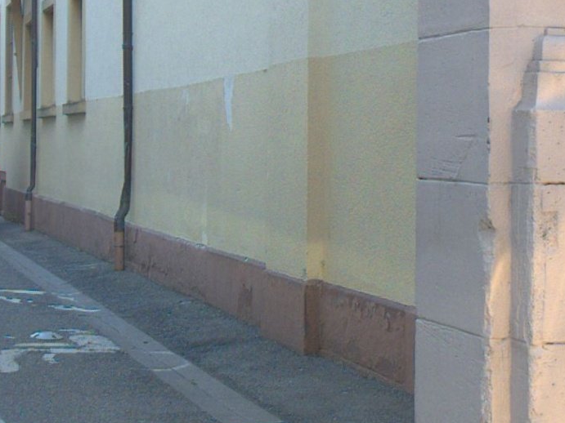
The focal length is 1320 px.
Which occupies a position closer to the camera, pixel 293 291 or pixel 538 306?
pixel 538 306

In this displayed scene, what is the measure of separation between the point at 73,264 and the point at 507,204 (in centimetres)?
1234

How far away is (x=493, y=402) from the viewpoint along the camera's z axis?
3.17m

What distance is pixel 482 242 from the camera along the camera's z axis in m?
3.19

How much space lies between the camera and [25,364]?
7.94 m

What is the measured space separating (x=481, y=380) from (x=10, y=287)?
32.0ft

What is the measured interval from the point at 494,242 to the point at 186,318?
708cm

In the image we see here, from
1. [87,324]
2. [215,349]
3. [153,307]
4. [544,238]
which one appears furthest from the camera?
[153,307]

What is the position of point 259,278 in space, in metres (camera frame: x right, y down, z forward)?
(-0.16, 0.45, 9.38)

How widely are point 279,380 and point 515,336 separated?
438 cm

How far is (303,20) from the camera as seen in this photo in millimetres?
8143

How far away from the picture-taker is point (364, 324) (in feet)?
24.2

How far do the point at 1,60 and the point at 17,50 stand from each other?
3493 mm

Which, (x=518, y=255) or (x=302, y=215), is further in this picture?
(x=302, y=215)

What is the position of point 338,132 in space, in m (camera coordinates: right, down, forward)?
(0.34, -0.45, 7.89)

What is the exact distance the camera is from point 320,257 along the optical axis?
26.4 ft

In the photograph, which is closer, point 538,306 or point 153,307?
point 538,306

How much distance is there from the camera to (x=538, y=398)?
308cm

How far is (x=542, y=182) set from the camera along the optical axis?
304 cm

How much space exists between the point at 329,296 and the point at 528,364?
4.93 meters

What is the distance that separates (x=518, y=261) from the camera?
309 cm

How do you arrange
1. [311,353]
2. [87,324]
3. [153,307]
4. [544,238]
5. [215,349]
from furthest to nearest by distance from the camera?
[153,307]
[87,324]
[215,349]
[311,353]
[544,238]

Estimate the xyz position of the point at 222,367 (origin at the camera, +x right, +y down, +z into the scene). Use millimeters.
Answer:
(-354, 880, 7893)
